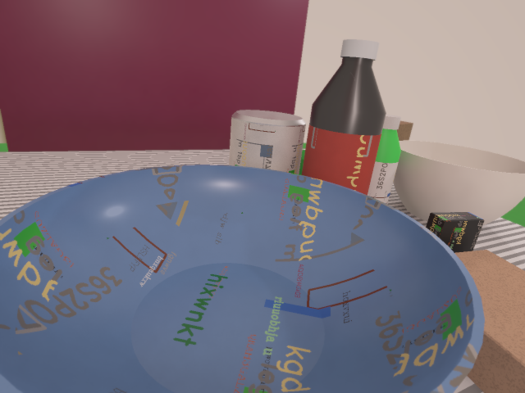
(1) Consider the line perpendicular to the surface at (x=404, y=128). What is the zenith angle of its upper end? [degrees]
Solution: 90
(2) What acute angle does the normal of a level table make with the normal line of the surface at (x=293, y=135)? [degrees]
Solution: 90
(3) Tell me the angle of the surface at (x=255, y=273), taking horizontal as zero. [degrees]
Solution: 0
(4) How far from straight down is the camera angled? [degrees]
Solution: 69
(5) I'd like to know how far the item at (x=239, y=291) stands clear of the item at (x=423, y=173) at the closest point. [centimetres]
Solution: 13.7
